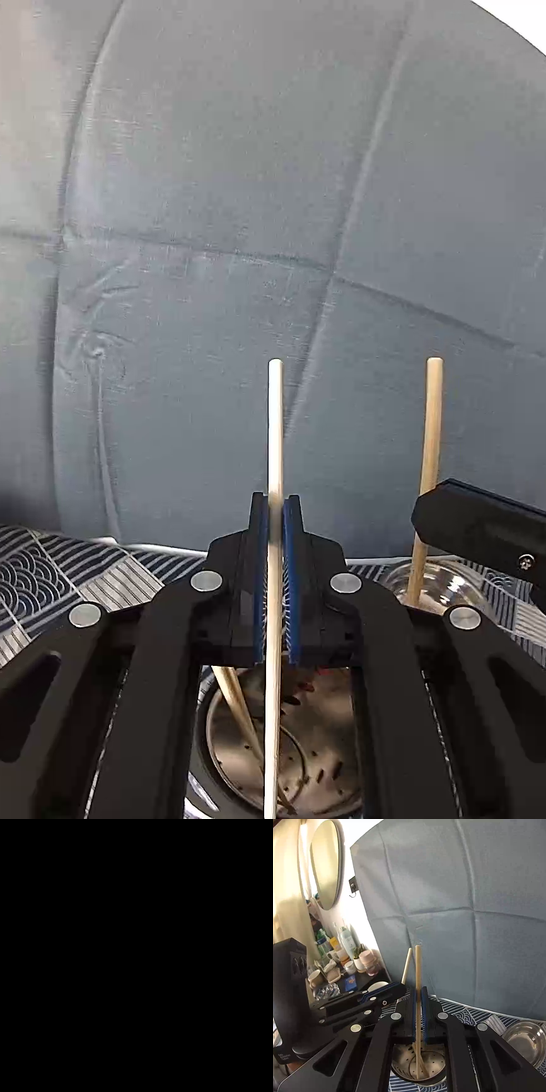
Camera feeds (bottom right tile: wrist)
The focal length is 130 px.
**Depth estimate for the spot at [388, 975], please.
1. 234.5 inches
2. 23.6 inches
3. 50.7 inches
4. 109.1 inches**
2

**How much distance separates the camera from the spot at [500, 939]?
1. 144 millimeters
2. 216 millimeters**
2

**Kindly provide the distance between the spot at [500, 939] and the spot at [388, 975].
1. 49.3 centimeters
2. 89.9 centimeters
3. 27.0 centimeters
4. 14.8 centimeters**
1

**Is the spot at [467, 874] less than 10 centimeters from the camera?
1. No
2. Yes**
1

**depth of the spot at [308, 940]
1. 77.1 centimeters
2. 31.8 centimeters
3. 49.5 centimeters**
1

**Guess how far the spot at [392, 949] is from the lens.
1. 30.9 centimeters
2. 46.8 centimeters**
2

